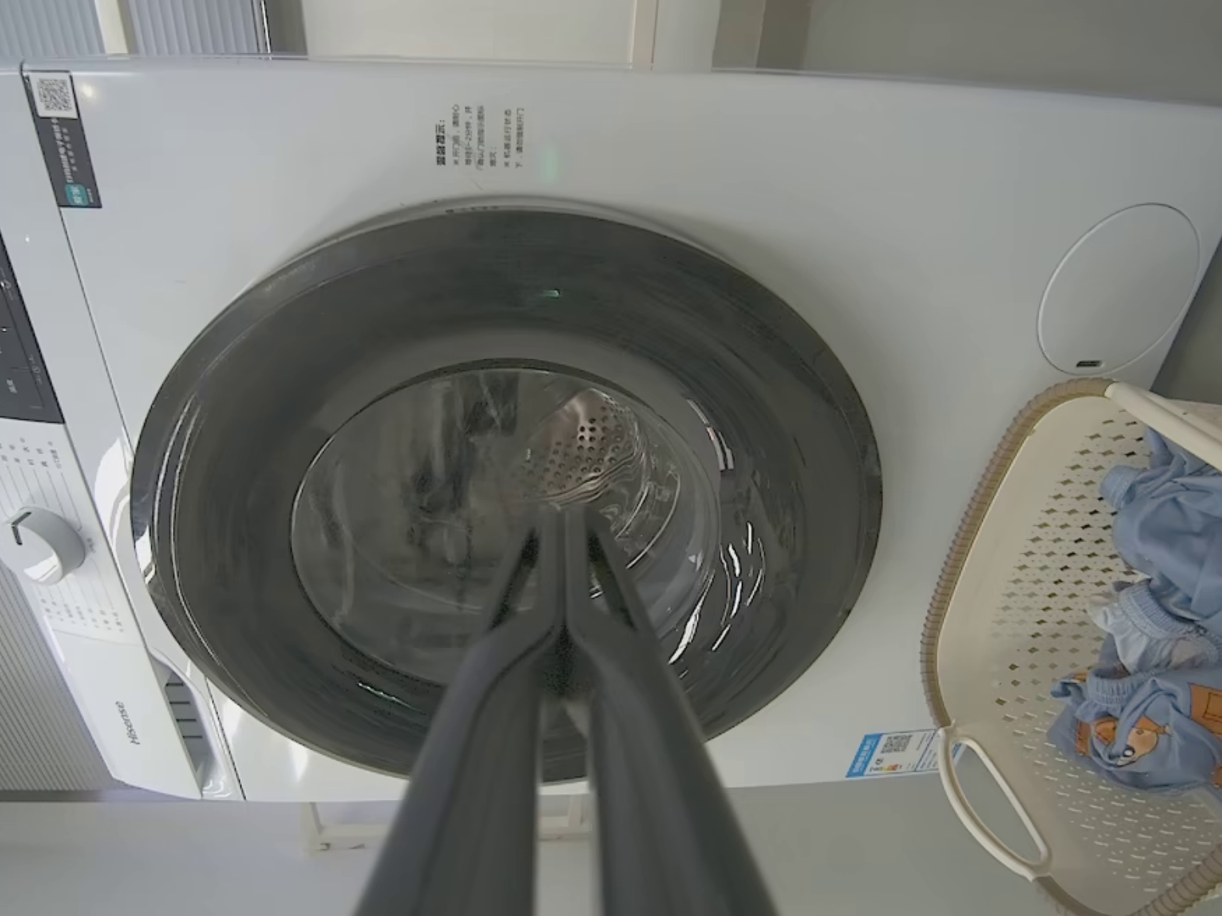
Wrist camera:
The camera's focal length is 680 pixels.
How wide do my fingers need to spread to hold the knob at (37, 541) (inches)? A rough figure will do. 2 inches
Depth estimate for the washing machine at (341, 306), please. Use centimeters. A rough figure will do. 34 centimeters
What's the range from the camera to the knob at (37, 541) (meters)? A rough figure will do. 0.43 meters
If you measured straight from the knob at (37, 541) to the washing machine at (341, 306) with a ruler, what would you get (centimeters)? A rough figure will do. 28 centimeters
